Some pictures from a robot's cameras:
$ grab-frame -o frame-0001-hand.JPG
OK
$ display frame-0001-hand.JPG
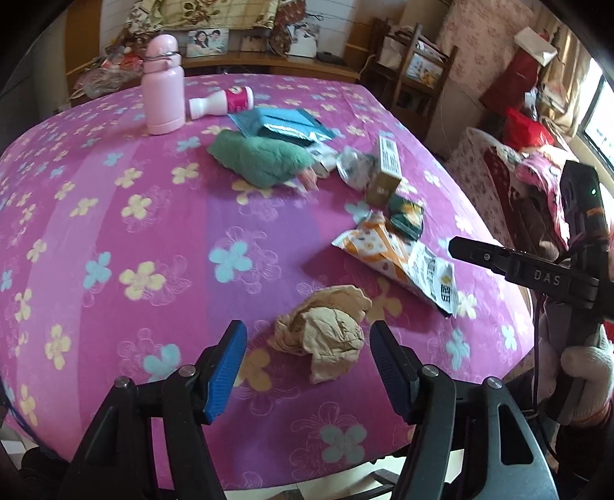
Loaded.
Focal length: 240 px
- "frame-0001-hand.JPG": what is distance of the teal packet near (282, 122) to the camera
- approx. 9.6 in
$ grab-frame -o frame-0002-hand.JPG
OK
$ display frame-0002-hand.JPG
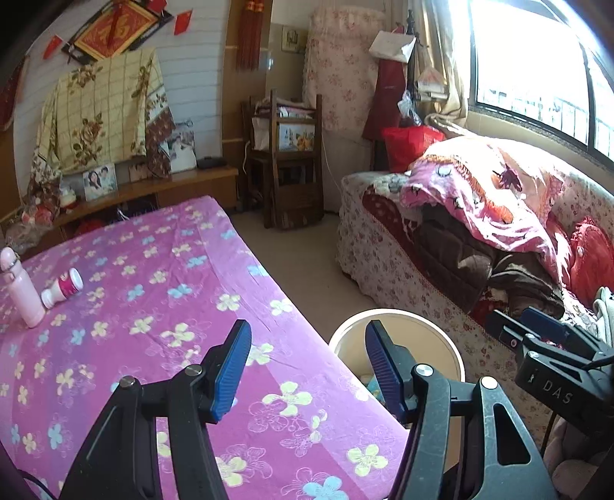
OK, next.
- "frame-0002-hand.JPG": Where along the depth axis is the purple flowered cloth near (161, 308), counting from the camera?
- approx. 12.5 in
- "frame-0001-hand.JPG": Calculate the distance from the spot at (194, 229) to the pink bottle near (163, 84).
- approx. 9.5 in
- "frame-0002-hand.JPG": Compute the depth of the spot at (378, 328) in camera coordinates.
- approx. 4.1 in
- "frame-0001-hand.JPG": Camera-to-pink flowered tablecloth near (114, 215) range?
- approx. 7.4 in
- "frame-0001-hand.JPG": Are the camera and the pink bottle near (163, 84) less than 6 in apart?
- no
